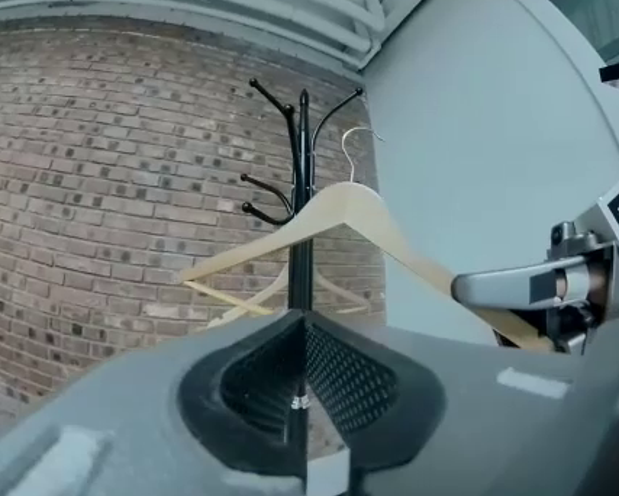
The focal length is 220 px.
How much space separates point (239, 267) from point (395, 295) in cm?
73.6

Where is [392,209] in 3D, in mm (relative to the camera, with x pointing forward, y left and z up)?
(1087, -429, 190)

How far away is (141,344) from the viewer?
623 millimetres

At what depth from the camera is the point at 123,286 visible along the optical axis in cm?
61.2

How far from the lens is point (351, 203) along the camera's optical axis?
8.02 inches

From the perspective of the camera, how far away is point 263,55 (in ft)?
3.03

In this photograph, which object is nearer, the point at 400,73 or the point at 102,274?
the point at 102,274

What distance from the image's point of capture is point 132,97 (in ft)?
2.04

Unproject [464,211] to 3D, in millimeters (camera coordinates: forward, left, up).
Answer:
(759, -612, 125)

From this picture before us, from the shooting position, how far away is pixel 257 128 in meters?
0.88

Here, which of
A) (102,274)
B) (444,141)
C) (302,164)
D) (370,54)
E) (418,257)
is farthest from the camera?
(370,54)

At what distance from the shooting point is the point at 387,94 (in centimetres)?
109.1

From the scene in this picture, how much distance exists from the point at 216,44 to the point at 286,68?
421 mm

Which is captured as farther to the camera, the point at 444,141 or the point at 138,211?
the point at 444,141

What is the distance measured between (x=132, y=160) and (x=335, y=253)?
0.93 m

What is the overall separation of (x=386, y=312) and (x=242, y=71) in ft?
4.71

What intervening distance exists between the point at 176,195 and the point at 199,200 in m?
0.09

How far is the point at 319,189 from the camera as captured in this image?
99.1 centimetres

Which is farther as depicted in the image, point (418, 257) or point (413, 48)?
point (413, 48)

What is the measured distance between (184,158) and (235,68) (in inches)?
23.16

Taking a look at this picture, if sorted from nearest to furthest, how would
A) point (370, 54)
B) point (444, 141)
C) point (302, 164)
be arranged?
point (302, 164), point (444, 141), point (370, 54)

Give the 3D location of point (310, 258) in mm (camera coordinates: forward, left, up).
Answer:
(468, -3, -23)

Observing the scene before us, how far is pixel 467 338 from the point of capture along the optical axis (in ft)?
2.37
